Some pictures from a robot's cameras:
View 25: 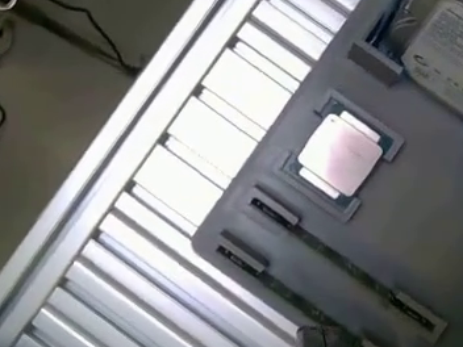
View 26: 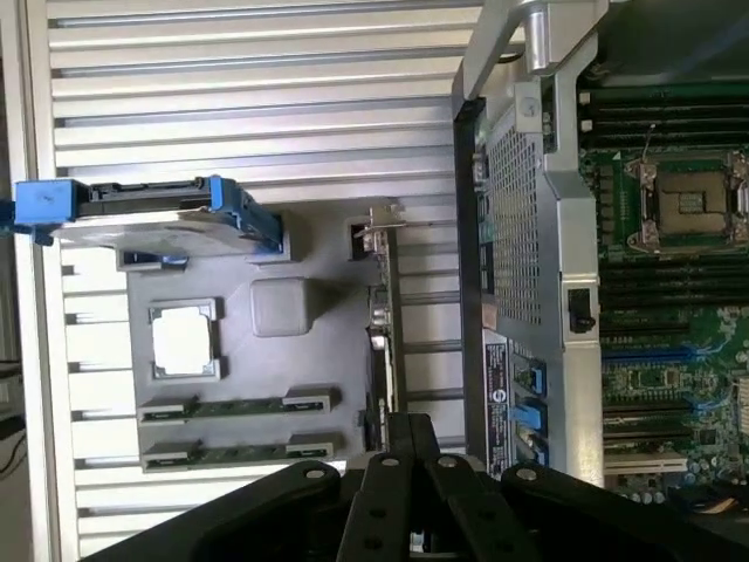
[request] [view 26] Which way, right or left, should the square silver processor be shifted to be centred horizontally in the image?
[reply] Right.
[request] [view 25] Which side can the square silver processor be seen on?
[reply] Right.
